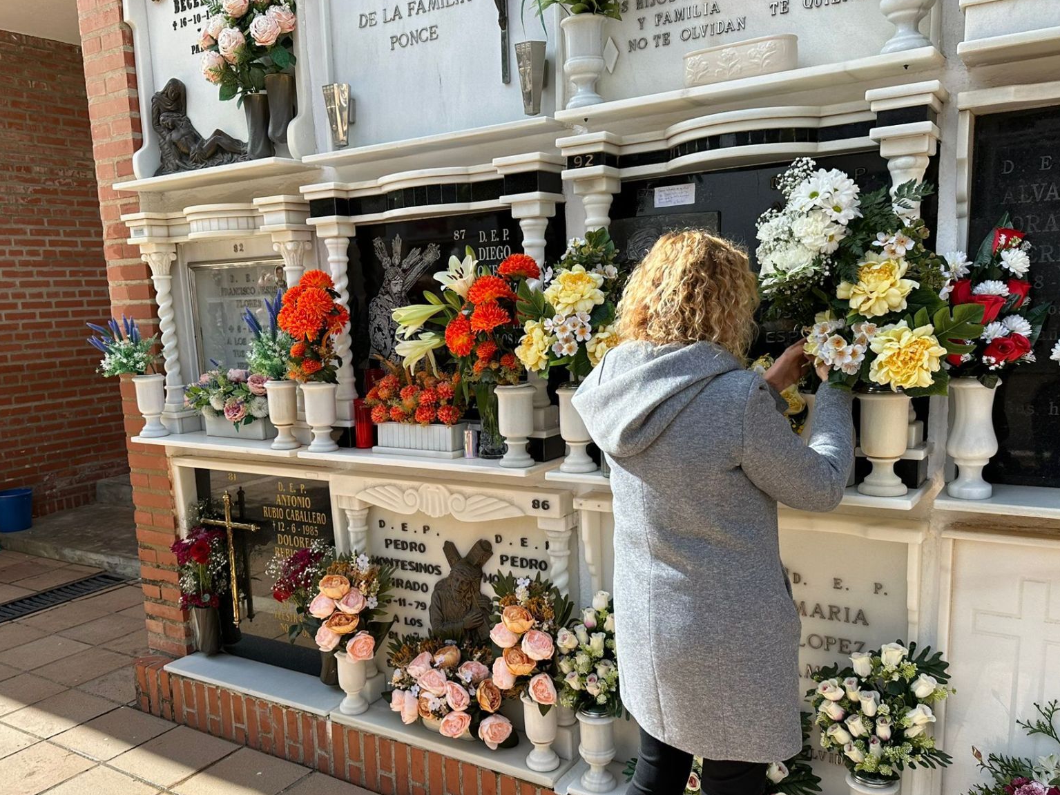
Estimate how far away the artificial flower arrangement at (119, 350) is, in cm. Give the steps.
Edges: (88, 341), (159, 341)
Real span ~ 28.4 cm
Span in pixels = 159 - 88 = 71 px
Focal length ~ 920 px
Distance = focal length * real span / span in pixels = 920 * 28.4 / 71 = 368.0 cm
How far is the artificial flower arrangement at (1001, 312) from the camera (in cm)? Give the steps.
Edges: (993, 229), (995, 386)
Real span ~ 35.3 cm
Span in pixels = sqrt((995 - 993)**2 + (386 - 229)**2) = 157 px
Distance = focal length * real span / span in pixels = 920 * 35.3 / 157 = 206.9 cm
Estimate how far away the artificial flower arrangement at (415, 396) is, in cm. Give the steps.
Edges: (365, 398), (465, 401)
Real span ~ 32.8 cm
Span in pixels = sqrt((465 - 365)**2 + (401 - 398)**2) = 100 px
Distance = focal length * real span / span in pixels = 920 * 32.8 / 100 = 301.8 cm
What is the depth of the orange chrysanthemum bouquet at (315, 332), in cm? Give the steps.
Edges: (313, 269), (313, 381)
Real span ~ 37.3 cm
Span in pixels = 381 - 269 = 112 px
Distance = focal length * real span / span in pixels = 920 * 37.3 / 112 = 306.4 cm
